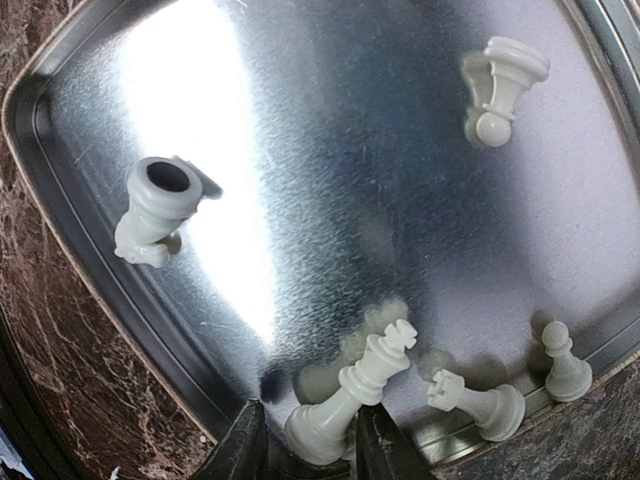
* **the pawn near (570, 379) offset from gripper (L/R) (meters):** 0.077 to the right
